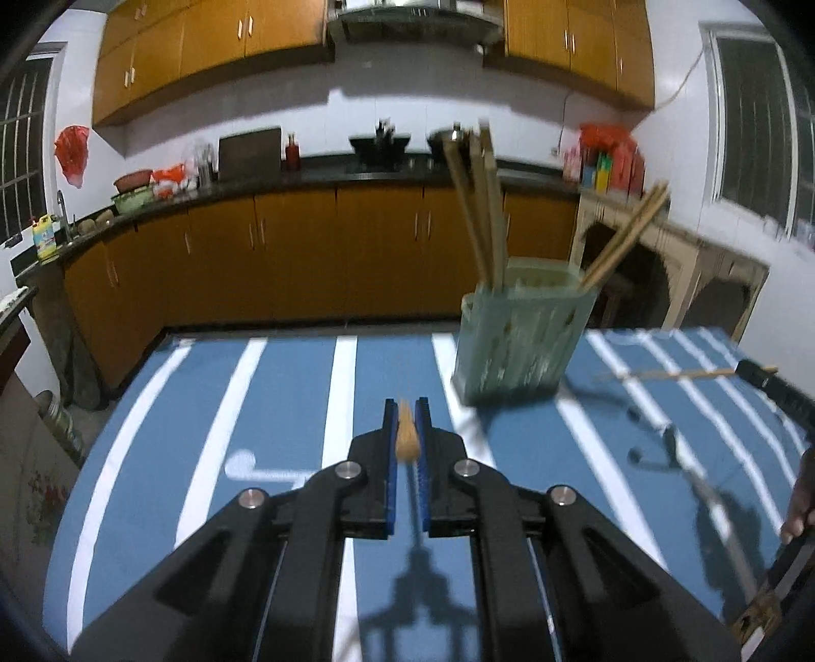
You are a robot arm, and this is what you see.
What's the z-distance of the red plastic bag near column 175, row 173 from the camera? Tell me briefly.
Estimated at 142.3 centimeters.

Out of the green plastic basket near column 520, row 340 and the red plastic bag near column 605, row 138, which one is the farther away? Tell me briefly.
the red plastic bag

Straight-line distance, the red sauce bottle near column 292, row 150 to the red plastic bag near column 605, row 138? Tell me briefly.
199.1 centimeters

